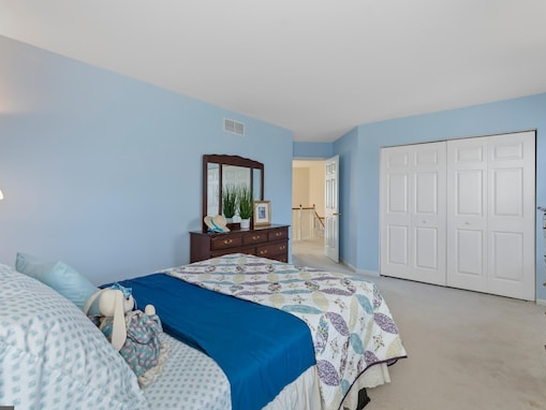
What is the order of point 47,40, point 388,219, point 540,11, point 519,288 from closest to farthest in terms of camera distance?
point 540,11
point 47,40
point 519,288
point 388,219

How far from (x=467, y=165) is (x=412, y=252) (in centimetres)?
142

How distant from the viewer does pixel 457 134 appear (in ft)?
12.8

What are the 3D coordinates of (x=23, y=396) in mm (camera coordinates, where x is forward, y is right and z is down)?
(628, -504, 387)

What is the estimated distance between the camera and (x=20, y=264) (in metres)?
1.34

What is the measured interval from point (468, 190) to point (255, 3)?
11.6 feet

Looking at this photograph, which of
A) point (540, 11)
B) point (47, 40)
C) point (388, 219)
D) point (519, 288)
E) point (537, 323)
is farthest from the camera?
point (388, 219)

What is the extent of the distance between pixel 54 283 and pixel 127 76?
8.25 ft

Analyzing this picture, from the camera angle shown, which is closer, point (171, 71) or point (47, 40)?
point (47, 40)

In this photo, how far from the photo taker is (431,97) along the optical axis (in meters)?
3.48

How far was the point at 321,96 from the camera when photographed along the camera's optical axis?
138 inches

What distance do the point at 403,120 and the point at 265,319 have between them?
396 cm

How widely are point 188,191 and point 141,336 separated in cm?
269

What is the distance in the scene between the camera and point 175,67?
2834 mm

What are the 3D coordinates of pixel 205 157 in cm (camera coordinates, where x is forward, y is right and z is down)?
(380, -85, -61)

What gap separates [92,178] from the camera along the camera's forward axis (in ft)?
9.29

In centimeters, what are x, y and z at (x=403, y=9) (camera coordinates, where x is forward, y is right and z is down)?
(188, 85, -126)

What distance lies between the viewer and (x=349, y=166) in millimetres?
5304

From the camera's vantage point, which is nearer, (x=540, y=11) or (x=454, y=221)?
(x=540, y=11)

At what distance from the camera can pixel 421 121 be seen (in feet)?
13.8

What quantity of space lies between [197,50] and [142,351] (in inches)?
91.5

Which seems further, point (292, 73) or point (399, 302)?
point (399, 302)

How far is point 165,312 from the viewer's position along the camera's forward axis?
5.04 ft
